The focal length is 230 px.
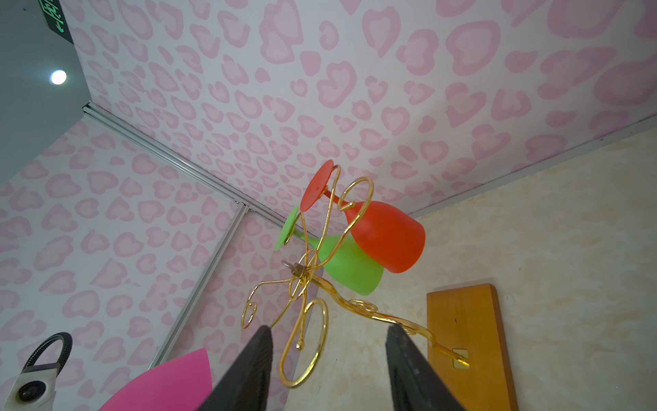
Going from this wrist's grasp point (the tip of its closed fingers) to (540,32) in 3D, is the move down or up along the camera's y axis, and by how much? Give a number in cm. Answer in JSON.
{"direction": "up", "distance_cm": 27.0}

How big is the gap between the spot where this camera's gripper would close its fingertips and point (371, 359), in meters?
0.523

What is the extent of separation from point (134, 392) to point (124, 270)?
0.605 meters

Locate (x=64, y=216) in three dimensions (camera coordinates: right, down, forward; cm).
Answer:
(-74.3, 2.6, 65.1)

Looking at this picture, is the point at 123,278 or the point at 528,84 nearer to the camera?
the point at 528,84

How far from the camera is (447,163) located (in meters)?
0.512

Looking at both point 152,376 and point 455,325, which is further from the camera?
point 455,325

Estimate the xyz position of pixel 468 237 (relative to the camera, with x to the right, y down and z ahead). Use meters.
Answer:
(0.290, 0.058, 0.470)

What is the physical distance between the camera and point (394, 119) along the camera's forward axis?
1.551 feet

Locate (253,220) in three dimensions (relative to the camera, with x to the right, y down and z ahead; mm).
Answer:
(-292, 52, 925)

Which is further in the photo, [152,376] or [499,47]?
[499,47]

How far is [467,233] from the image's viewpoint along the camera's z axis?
0.476 metres

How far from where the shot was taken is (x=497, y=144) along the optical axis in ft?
1.455

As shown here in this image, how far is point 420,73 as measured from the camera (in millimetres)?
393

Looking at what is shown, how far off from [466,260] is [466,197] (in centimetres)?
14.6

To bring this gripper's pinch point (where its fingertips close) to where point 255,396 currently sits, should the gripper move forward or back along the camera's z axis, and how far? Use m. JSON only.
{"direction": "back", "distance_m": 0.017}

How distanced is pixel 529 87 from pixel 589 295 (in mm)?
288

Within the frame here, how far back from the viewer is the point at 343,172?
0.641 meters

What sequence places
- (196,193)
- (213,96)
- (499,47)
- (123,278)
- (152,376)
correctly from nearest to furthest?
1. (152,376)
2. (499,47)
3. (213,96)
4. (123,278)
5. (196,193)

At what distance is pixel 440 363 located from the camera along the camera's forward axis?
0.381 metres

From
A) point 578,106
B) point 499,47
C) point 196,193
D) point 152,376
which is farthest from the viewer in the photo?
point 196,193

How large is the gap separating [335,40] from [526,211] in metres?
0.435

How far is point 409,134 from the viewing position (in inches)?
19.15

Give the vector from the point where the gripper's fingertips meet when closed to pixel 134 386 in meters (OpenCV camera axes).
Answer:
(-0.202, 0.127, 0.148)

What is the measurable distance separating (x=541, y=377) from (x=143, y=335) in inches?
35.28

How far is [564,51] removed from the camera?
1.033ft

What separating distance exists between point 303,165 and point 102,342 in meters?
0.703
